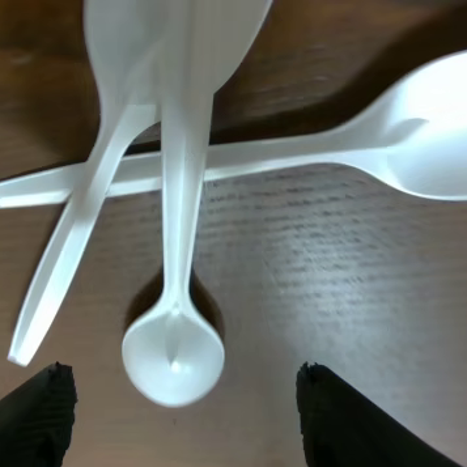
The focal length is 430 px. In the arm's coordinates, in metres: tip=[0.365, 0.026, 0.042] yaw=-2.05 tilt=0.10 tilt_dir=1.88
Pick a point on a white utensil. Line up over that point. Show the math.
White utensil: pixel (173, 348)
Going straight down, the gripper lands at: (186, 279)
Gap right in the image ≈ -0.004 m
Gap up in the image ≈ -0.028 m
Image right, in the arm's axes = (cos(yaw), sin(yaw)) = (cos(-2.05), sin(-2.05)) = (-0.461, -0.887)
Image up, in the arm's axes = (-sin(yaw), cos(yaw)) = (0.887, -0.461)
Move = gap right · image right + gap up · image up = -0.004 · (-0.461, -0.887) + (-0.028) · (0.887, -0.461) = (-0.023, 0.016) m
New position = tip + move = (0.365, 0.026) + (-0.023, 0.016) = (0.342, 0.042) m
Distance to move = √((-0.023)² + 0.016²) = 0.028 m
Lined up before the move (within 0.02 m)? 0.028 ≥ 0.02, so no
